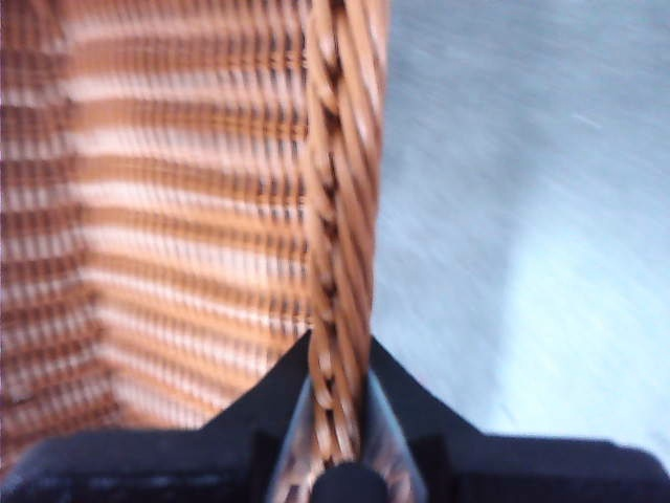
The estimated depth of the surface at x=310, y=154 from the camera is 10.2 cm.
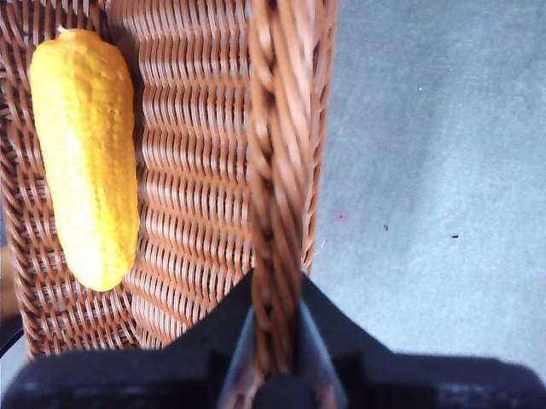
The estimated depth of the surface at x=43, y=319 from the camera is 24.0 cm.
